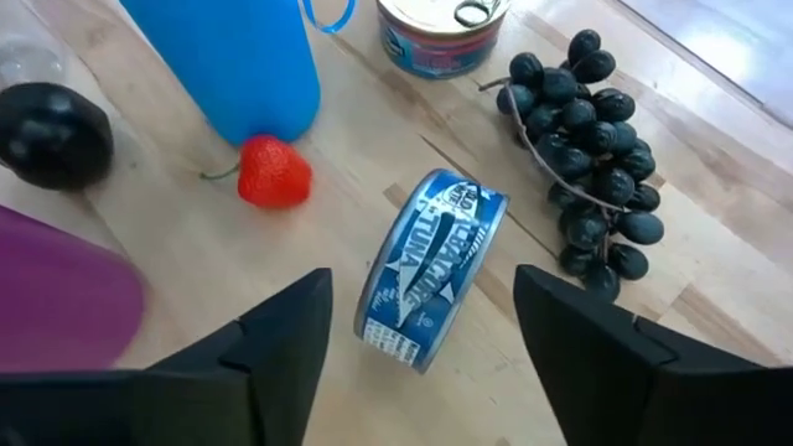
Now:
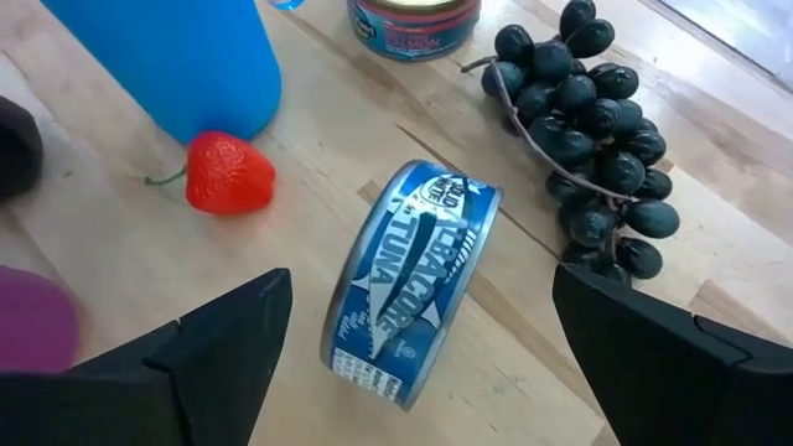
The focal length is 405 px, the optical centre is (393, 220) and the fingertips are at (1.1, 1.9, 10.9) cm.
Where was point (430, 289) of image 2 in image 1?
[447, 272]
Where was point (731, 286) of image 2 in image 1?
[710, 290]
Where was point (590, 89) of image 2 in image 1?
[590, 113]
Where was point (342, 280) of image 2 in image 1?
[376, 263]
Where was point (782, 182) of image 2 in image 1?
[763, 201]
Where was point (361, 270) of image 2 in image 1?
[393, 255]
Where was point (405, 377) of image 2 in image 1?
[423, 343]
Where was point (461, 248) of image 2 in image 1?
[473, 242]
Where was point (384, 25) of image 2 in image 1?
[413, 47]
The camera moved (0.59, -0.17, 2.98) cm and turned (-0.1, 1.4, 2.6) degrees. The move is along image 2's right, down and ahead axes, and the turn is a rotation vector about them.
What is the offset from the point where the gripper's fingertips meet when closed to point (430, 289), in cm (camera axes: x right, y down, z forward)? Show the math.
In image 1: (447, 272)
Lens distortion: small
Corrected for the turn = (447, 272) rotated by (0.1, -1.4, -2.6) degrees = (439, 269)
Parallax in y = 269 − 289 = -20 px
Pixels from centre = 269 − 220 = 49 px
Depth = (focal length × move down − pixels from centre × move ahead) ÷ parallax = (405 × (-0.17) − 49 × 2.98) ÷ (-20) = (-68.85 − 146.02) ÷ (-20) = -214.87 ÷ (-20) = 10.7 cm
Right of the camera = (x − centre x) × depth ÷ focal length = (430 − 393) × 10.7 ÷ 405 = 1.0 cm
Down from the camera = (y − centre y) × depth ÷ focal length = (289 − 220) × 10.7 ÷ 405 = 1.8 cm
Offset = (right, down, depth) − fingertips = (1.0, 1.8, 10.7) − (1.1, 1.9, 10.9) = (-0.1, -0.1, -0.2) cm
Between the fingers? yes
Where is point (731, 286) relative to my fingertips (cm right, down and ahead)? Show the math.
In image 1: (710, 290)
Lens distortion: small
Corrected for the turn = (710, 290) rotated by (0.1, -1.4, -2.6) degrees = (697, 274)
Parallax in x = 697 − 731 = -34 px
Pixels from centre = 697 − 393 = 304 px
Depth = (focal length × move right − pixels from centre × move ahead) ÷ parallax = (405 × 0.59 − 304 × 2.98) ÷ (-34) = (238.95 − 905.92) ÷ (-34) = -666.97 ÷ (-34) = 19.6 cm
Right of the camera ≈ 16.6 cm
Down from the camera ≈ 3.3 cm
Offset = (right, down, depth) − fingertips = (16.6, 3.3, 19.6) − (1.1, 1.9, 10.9) = (15.5, 1.4, 8.7) cm
Between the fingers? no
